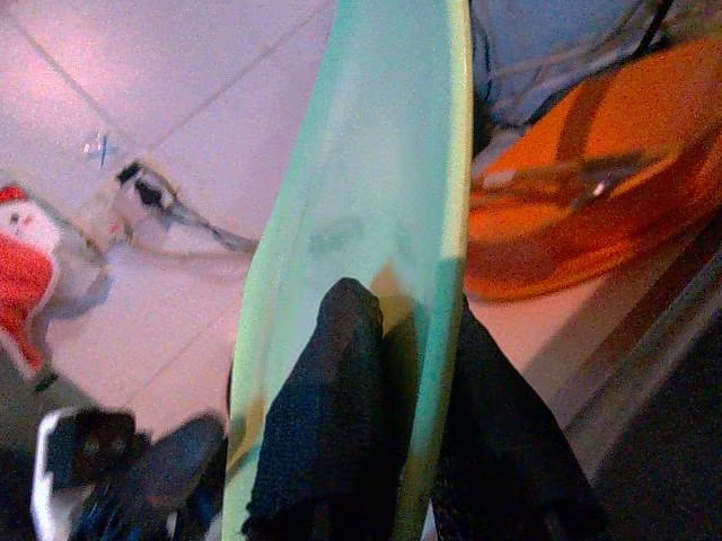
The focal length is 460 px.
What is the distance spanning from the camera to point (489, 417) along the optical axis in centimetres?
6.1

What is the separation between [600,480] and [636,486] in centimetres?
1.5

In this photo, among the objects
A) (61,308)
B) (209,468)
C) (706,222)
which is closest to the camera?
(209,468)

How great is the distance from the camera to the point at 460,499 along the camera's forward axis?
0.061m

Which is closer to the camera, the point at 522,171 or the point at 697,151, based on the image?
the point at 697,151

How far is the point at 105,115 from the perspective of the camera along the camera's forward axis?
0.689 metres

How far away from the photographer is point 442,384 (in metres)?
0.063

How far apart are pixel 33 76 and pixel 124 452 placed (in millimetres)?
650

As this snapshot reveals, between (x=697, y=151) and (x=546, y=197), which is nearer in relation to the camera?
(x=697, y=151)

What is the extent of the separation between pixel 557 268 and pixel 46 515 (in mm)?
311

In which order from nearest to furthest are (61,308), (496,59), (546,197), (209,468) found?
(209,468), (546,197), (496,59), (61,308)

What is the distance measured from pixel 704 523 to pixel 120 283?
0.752 metres

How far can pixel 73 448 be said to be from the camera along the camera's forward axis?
23.7 cm

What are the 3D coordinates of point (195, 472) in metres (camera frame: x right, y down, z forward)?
(-0.072, 0.092, 0.196)

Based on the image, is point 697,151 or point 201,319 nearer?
point 697,151

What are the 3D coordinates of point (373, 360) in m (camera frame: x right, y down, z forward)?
(0.002, 0.015, 0.070)

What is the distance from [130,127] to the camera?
0.702 metres

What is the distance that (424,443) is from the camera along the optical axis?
0.206ft

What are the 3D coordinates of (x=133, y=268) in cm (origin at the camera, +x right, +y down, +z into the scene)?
(-36.5, 0.8, 72.2)

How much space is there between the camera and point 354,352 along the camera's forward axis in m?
0.069

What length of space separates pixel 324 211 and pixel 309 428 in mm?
130

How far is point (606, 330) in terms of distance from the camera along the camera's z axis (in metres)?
0.238

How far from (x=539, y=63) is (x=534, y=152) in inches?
7.93
